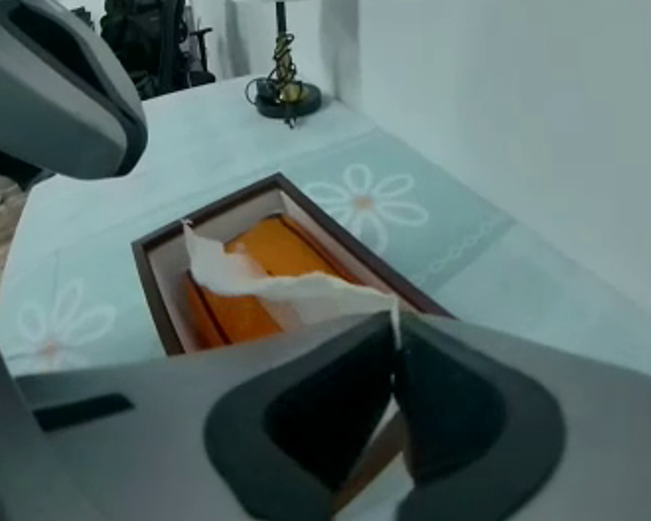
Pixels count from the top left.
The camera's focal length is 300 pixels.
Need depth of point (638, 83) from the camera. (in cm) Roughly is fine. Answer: 12
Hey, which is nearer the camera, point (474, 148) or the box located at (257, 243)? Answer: box located at (257, 243)
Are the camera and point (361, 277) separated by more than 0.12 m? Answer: Yes
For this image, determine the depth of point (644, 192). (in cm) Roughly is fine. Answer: 17
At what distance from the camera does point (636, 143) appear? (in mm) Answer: 152
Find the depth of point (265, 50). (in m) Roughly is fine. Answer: 0.86
